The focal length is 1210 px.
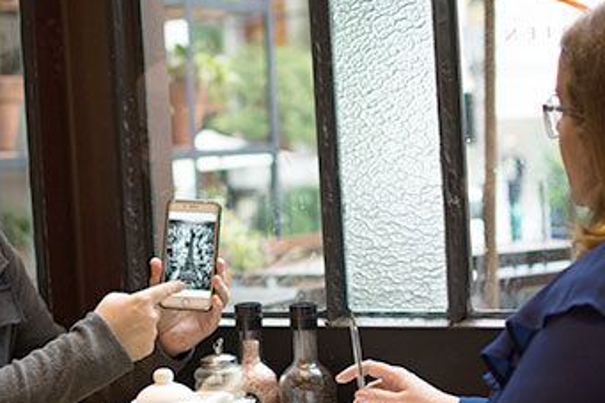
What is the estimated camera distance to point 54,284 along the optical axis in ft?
8.24

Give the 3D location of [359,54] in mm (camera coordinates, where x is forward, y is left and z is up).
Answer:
(2311, -107, 279)

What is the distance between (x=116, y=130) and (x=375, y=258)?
1.90 ft

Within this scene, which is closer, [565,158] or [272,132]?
[565,158]

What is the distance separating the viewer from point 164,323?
2250 mm

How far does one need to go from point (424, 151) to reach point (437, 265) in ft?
0.70

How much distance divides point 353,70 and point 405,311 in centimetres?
47

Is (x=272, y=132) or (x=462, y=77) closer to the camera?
(x=462, y=77)

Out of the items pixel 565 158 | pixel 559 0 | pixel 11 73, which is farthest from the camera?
pixel 11 73

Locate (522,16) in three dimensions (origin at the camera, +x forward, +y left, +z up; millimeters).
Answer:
(2166, -387, 325)

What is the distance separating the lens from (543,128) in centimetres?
220

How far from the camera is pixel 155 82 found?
244cm

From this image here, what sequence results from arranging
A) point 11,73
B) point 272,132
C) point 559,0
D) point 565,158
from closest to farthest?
point 565,158, point 559,0, point 11,73, point 272,132

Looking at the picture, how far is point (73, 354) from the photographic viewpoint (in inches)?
77.1

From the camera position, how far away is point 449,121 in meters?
2.23

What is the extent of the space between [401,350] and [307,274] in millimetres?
1334

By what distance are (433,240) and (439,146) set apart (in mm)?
175

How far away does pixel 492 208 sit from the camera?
7.39 ft

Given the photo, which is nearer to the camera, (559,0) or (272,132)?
(559,0)

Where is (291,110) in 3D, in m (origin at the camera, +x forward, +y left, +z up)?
(8.38, 0.07, 0.62)

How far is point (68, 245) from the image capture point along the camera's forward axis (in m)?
2.50

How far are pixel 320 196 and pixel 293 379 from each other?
38 cm

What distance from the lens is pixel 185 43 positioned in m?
5.87
